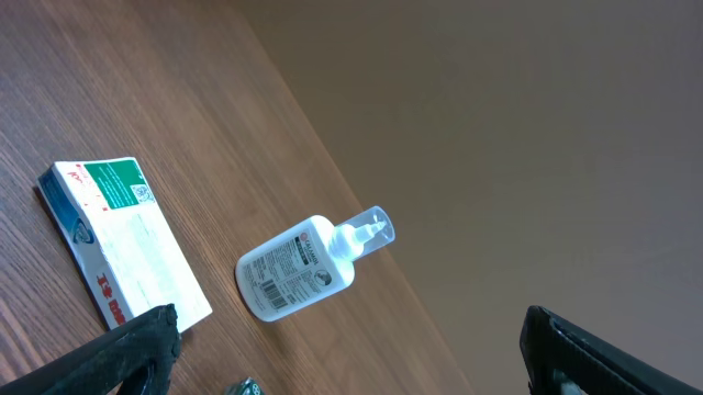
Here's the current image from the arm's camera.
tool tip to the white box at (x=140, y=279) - 16.8 centimetres
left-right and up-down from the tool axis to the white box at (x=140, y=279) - left: 12.5 centimetres, down: 6.2 centimetres
